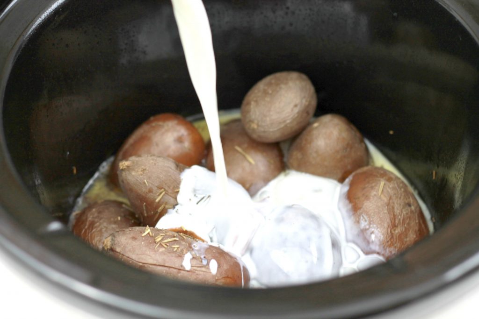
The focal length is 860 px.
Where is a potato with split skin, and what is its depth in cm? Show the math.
Location: (177, 257)
Edges: (106, 238), (248, 276)
Size in the image = sqrt((248 - 106)^2 + (276 - 238)^2) = 147 px
Physical size: about 9.5 cm
Depth = focal length * physical size / size in the image = 860 * 9.5 / 147 = 55.6 cm
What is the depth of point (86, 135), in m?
0.707
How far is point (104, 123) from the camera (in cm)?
72.1
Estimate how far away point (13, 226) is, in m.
0.478
